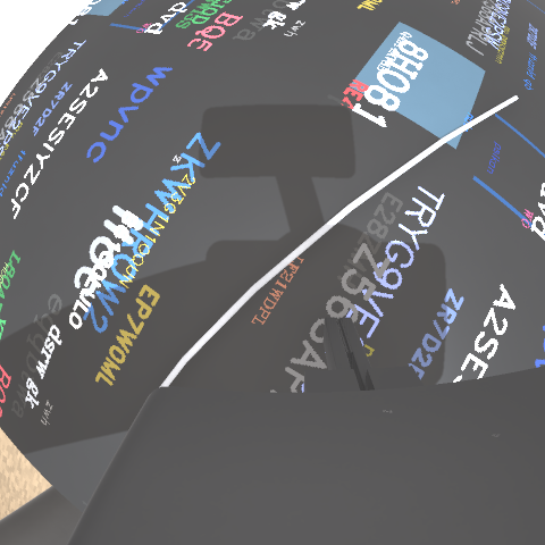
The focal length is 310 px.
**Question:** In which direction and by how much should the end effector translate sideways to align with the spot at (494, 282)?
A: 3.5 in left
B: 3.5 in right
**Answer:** B: 3.5 in right

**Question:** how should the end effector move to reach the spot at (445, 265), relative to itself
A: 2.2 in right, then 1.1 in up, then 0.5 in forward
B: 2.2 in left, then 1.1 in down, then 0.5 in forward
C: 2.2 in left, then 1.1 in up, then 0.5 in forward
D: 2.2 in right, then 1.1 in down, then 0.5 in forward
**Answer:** A: 2.2 in right, then 1.1 in up, then 0.5 in forward

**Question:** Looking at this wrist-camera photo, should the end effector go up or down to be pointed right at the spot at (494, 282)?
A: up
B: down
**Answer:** A: up

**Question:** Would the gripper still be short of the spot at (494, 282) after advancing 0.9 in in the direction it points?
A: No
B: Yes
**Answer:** A: No

